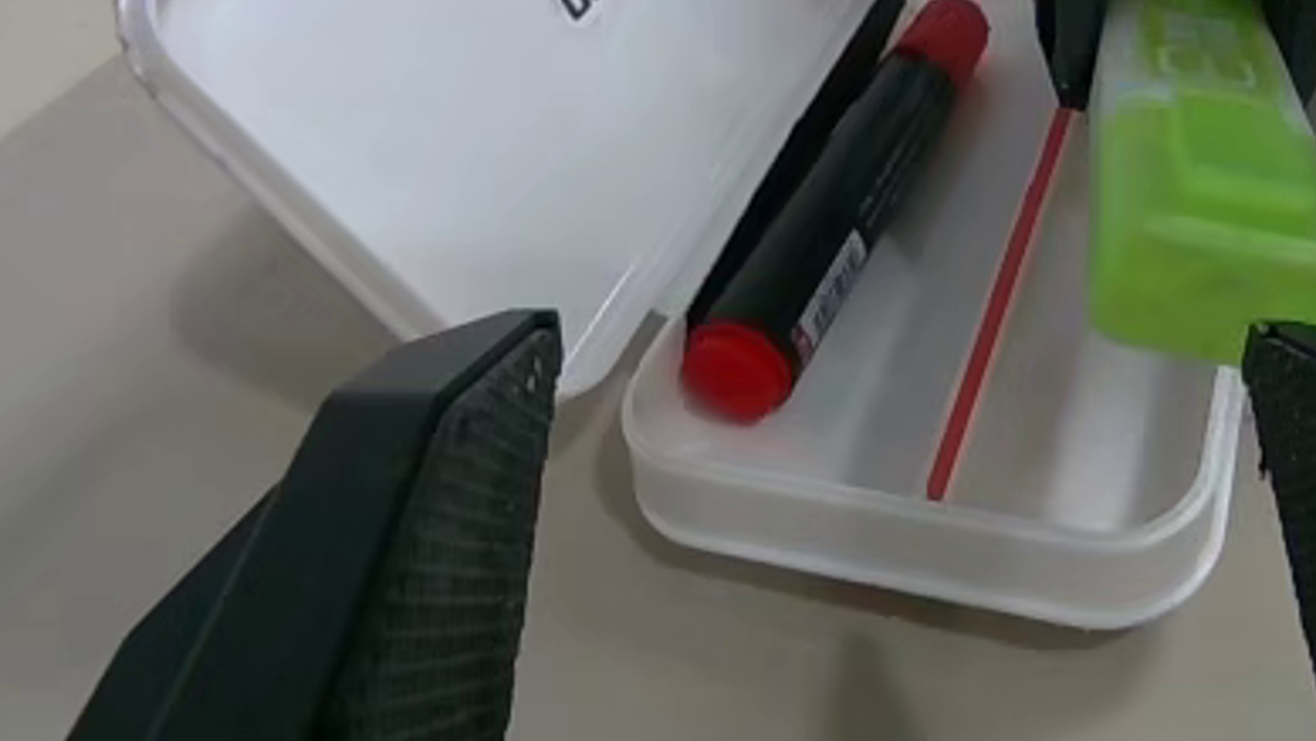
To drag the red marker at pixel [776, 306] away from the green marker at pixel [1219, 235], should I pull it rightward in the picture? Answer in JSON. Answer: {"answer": "no"}
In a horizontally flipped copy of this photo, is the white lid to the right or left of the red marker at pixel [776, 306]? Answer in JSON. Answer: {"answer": "right"}
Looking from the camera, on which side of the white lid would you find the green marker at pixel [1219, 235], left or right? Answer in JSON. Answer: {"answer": "right"}
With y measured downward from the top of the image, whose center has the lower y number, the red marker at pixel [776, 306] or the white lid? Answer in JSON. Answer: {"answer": "the white lid"}
